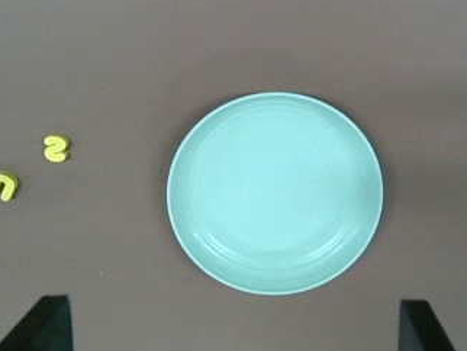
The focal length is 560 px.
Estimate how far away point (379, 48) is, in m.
0.509
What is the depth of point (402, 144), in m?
0.529
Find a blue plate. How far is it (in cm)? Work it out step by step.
Pixel: (276, 184)
Endpoints: (167, 193), (382, 193)
Span in pixels = 382 − 167 = 215 px
Real span ≈ 19.7 cm
Distance = focal length × real span ÷ span in pixels = 560 × 19.7 ÷ 215 = 51.3 cm
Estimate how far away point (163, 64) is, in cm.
50.8
